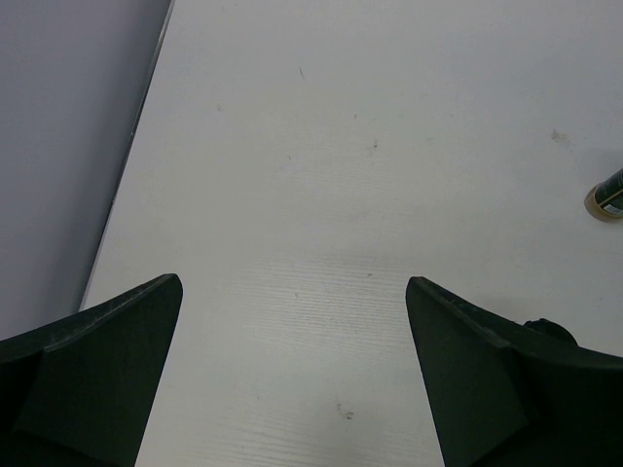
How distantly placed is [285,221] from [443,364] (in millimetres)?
303

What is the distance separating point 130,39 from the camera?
0.488 m

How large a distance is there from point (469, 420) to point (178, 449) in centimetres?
33.2

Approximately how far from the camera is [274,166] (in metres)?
0.423

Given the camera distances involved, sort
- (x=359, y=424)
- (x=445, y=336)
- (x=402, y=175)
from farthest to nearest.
(x=402, y=175), (x=359, y=424), (x=445, y=336)

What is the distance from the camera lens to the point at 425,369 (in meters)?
0.126

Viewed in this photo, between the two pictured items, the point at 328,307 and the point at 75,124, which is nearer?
the point at 328,307

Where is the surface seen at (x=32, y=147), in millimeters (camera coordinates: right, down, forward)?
(-268, -90, 366)

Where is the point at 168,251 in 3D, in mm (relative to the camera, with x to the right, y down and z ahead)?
(-148, 13, 406)

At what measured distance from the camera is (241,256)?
396 millimetres

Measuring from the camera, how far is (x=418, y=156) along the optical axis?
407 millimetres

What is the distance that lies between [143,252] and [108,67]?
0.236 m

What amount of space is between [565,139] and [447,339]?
0.392 metres

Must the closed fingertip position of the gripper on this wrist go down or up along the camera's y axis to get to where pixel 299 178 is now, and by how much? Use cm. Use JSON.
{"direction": "up", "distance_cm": 8.3}

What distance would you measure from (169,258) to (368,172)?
0.231 m

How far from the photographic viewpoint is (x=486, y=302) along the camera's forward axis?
35.4 cm

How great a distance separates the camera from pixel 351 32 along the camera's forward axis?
1.537ft

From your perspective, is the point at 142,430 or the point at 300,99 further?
the point at 300,99

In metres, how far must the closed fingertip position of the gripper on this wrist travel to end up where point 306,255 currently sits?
0.239

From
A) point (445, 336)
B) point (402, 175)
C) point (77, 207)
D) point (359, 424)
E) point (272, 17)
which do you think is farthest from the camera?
point (272, 17)

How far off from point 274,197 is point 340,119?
0.119 m

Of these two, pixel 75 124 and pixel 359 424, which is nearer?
pixel 359 424

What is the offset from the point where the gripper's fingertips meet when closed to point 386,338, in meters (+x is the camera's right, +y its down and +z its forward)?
(0.080, 0.075, 0.205)

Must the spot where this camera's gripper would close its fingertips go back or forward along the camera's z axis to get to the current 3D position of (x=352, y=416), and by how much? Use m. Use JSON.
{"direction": "forward", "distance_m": 0.188}

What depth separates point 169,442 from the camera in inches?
13.69

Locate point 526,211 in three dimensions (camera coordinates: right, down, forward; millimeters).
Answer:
(218, -28, 376)

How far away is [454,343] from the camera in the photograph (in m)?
0.102
